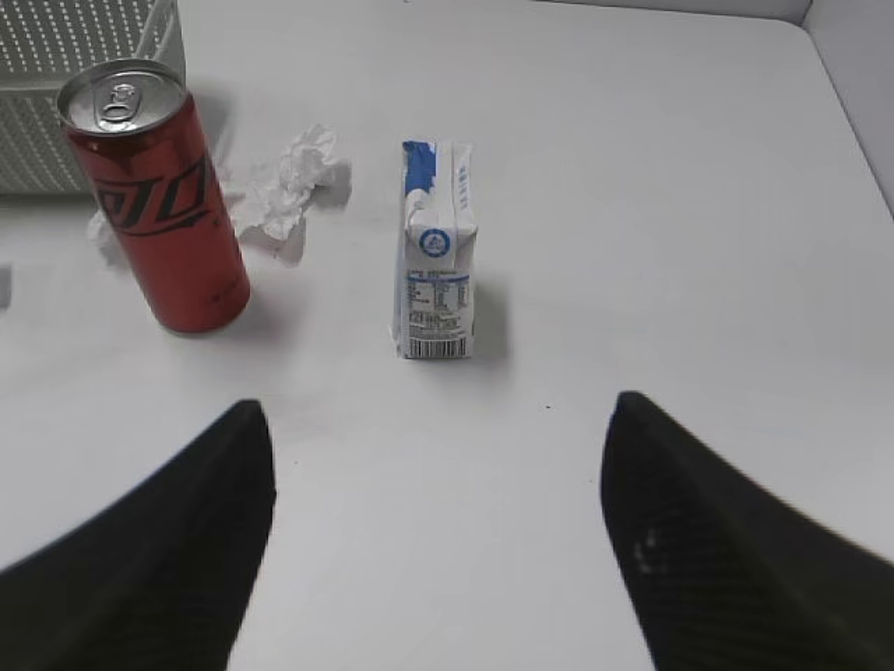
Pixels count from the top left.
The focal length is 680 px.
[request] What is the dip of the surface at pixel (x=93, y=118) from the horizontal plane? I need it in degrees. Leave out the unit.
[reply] 9
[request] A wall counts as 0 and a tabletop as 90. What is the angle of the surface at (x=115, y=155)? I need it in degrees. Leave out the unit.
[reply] 4
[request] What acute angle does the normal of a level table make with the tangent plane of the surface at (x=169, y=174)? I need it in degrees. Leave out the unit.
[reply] 1
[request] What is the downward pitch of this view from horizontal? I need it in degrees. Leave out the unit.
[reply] 53
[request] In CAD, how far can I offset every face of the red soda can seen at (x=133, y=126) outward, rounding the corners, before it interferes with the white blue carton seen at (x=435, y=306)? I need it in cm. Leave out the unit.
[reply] 8.8
